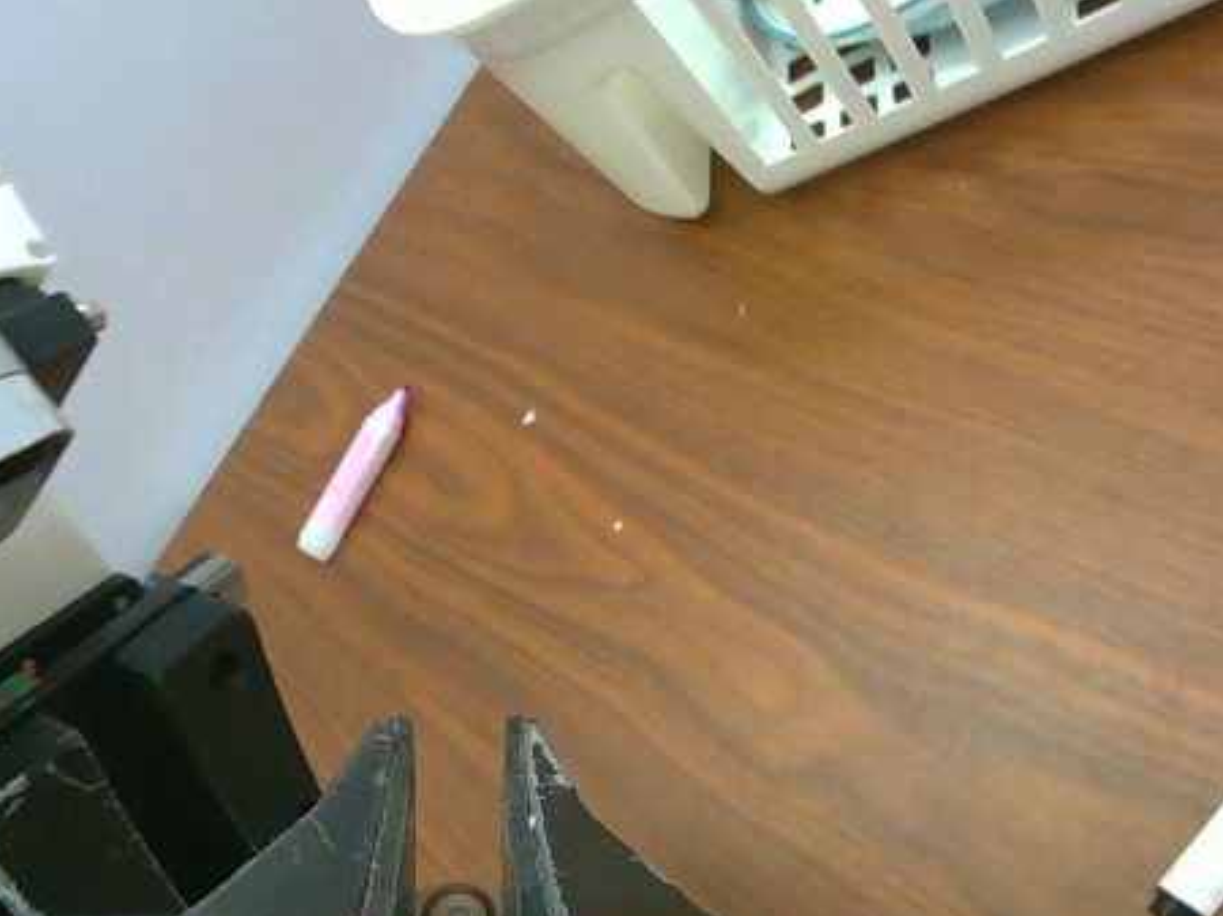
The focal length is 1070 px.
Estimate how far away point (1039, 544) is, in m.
0.33
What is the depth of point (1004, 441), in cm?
34.8
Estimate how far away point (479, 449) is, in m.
0.52
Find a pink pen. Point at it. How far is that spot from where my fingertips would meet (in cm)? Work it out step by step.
Where the fingertips would meet: pixel (459, 748), depth ≈ 14.9 cm
Pink pen: pixel (379, 433), depth ≈ 55.3 cm
Ahead = object depth − fingertip depth = 55.3 − 14.9 = 40.4 cm
Right of the fingertips ≈ -4.6 cm
Down from the fingertips ≈ -11.4 cm
Straight-line distance = √(ahead² + right² + down²) = √(40.4² + (-4.6)² + (-11.4)²) = 42.2 cm
